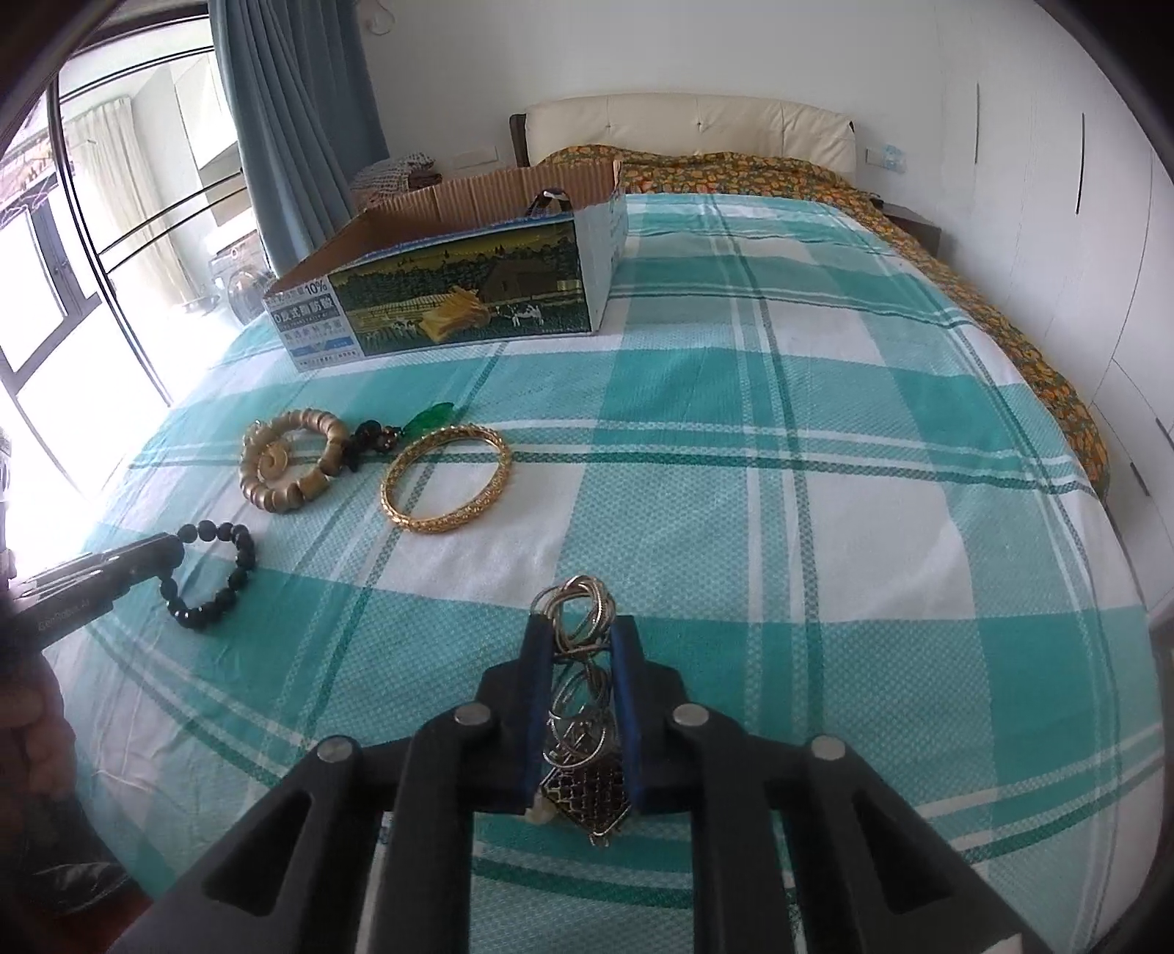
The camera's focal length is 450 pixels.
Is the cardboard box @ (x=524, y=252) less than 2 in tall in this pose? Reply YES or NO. NO
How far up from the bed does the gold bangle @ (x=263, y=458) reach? about 0.7 in
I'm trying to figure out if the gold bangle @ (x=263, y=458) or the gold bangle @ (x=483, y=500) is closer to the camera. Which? the gold bangle @ (x=483, y=500)
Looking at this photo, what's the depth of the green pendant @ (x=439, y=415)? about 9.6 in
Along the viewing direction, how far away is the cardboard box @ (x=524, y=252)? about 9.4 in
